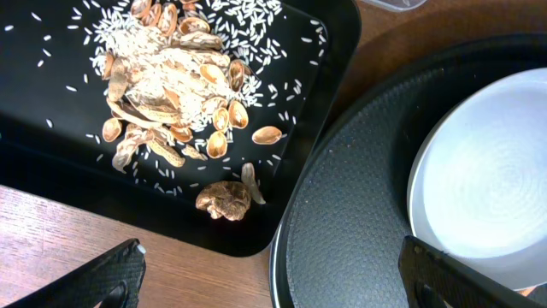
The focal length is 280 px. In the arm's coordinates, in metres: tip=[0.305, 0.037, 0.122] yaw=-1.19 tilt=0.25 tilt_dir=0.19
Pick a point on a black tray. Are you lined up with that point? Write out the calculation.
Black tray: pixel (52, 169)
Spot straight below the gripper: (266, 164)
Offset right in the image ≈ -0.155 m
Offset up in the image ≈ 0.000 m
Image right, in the arm's axes = (cos(yaw), sin(yaw)) = (cos(-1.19), sin(-1.19)) = (0.372, -0.928)
Image up, in the arm's axes = (-sin(yaw), cos(yaw)) = (0.928, 0.372)
Move = offset right * image right + offset up * image up = -0.155 * (0.372, -0.928) + 0.000 * (0.928, 0.372) = (-0.058, 0.144) m
Goal = tip + move = (0.305, 0.037) + (-0.058, 0.144) = (0.247, 0.181) m
Length of the move = sqrt((-0.058)^2 + 0.144^2) = 0.155 m
Lined up (within 0.02 m)? 0.155 >= 0.02, so no
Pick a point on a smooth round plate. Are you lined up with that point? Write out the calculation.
Smooth round plate: pixel (477, 185)
Spot straight below the gripper: (266, 164)
Offset right in the image ≈ 0.178 m
Offset up in the image ≈ -0.019 m
Image right, in the arm's axes = (cos(yaw), sin(yaw)) = (cos(-1.19), sin(-1.19)) = (0.372, -0.928)
Image up, in the arm's axes = (-sin(yaw), cos(yaw)) = (0.928, 0.372)
Move = offset right * image right + offset up * image up = 0.178 * (0.372, -0.928) + (-0.019) * (0.928, 0.372) = (0.049, -0.172) m
Goal = tip + move = (0.305, 0.037) + (0.049, -0.172) = (0.354, -0.135) m
Length of the move = sqrt(0.049^2 + (-0.172)^2) = 0.179 m
Lined up (within 0.02 m)? 0.179 >= 0.02, so no
